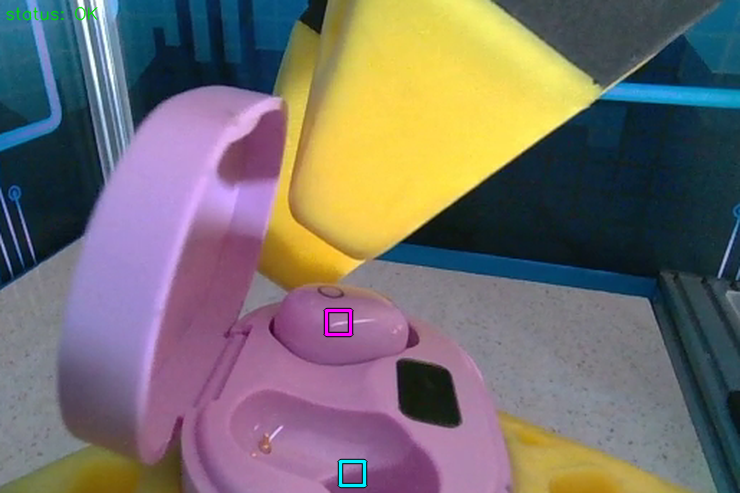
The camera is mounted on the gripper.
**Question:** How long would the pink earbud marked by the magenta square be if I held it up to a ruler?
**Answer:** 2.1 cm

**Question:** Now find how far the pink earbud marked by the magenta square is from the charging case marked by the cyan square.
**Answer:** 2.2 cm

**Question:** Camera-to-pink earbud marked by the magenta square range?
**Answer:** 8.1 cm

